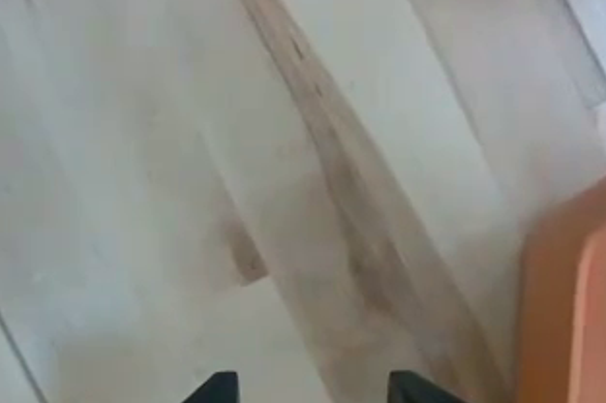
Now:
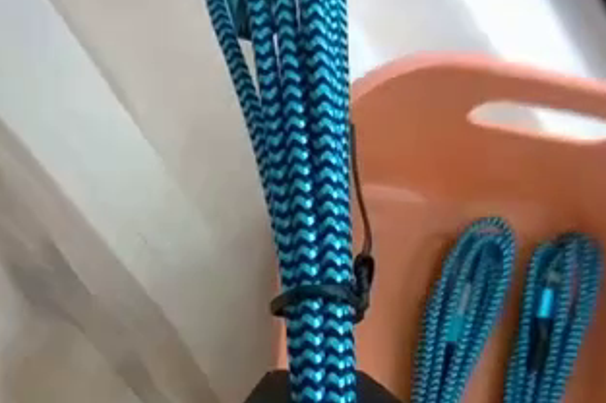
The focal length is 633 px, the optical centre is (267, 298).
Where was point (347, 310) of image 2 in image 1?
moved
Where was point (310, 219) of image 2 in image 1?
moved
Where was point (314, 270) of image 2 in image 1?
moved
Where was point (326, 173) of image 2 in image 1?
moved
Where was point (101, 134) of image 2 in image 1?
[447, 149]
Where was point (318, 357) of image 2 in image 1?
moved
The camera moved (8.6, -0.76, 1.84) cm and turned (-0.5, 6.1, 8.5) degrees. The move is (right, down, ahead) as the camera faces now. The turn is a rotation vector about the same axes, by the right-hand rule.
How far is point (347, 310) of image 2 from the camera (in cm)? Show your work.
In image 1: it moved, so can't triangulate
Depth by eye ≈ 9.0 cm
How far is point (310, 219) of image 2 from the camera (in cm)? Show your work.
In image 1: it moved, so can't triangulate
Depth by eye ≈ 9.3 cm
